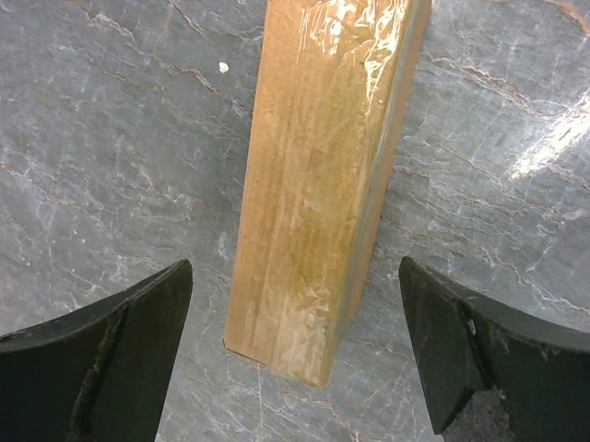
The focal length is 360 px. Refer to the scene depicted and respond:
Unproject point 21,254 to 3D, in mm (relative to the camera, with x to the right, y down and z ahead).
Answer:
(-263, 30, 337)

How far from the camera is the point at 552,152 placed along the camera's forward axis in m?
0.191

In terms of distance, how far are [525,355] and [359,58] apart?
10.1 cm

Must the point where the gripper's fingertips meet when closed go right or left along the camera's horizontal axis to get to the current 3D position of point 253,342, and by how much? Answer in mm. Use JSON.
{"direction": "left", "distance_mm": 20}

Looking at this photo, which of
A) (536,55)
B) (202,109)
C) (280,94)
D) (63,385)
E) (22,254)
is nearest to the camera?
(63,385)

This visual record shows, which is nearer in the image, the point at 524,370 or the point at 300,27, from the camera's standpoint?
the point at 524,370

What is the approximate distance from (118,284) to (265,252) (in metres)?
0.214

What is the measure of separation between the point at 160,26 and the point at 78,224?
0.176 meters

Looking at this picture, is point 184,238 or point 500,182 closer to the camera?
point 500,182

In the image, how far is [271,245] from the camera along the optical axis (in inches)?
5.89

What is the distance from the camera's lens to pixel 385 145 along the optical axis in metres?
0.150

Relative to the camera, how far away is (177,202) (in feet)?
0.887

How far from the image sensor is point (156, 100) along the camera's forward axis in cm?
25.7

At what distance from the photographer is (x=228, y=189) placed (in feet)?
0.837

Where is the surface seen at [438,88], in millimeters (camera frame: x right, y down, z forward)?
(77, -75, 201)

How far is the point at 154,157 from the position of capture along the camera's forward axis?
10.55 inches

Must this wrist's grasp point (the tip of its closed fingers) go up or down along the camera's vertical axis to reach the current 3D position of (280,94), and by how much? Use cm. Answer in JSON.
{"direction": "up", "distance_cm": 6.7}

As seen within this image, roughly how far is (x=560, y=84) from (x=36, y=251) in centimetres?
41.6

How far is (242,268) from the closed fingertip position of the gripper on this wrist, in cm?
2.4

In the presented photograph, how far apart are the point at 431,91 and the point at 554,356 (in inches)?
6.89

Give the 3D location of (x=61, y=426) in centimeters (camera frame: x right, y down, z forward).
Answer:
(-4.7, 4.0, 7.0)

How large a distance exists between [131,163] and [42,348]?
0.777ft

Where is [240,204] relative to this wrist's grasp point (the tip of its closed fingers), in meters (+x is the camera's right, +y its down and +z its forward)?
(-0.041, -0.031, 0.106)

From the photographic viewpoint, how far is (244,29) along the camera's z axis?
227 millimetres

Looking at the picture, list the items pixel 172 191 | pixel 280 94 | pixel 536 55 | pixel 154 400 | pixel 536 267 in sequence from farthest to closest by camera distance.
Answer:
pixel 172 191
pixel 536 267
pixel 536 55
pixel 280 94
pixel 154 400

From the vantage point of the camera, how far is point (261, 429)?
294 mm
